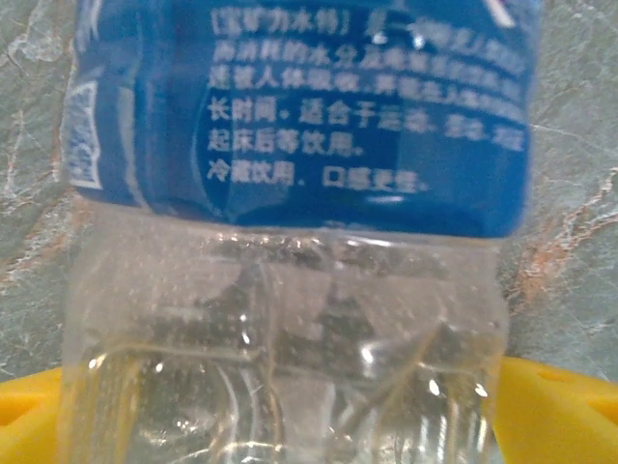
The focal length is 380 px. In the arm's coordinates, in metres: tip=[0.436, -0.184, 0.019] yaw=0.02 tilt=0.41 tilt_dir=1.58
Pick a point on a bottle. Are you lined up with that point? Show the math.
Bottle: pixel (301, 173)
Spot straight below the gripper: (309, 373)
Offset right in the image ~ 0.000 m
Offset up in the image ~ 0.047 m
Image right, in the arm's axes = (cos(yaw), sin(yaw)) = (cos(0.02), sin(0.02)) = (1.000, 0.020)
Image up, in the arm's axes = (-sin(yaw), cos(yaw)) = (-0.020, 1.000)
Move = offset right * image right + offset up * image up = 0.000 * (1.000, 0.020) + 0.047 * (-0.020, 1.000) = (-0.001, 0.047) m
Goal = tip + move = (0.436, -0.184) + (-0.001, 0.047) = (0.435, -0.137) m
Length of the move = sqrt((-0.001)**2 + 0.047**2) = 0.047 m
Lined up (within 0.02 m)? 0.047 >= 0.02, so no
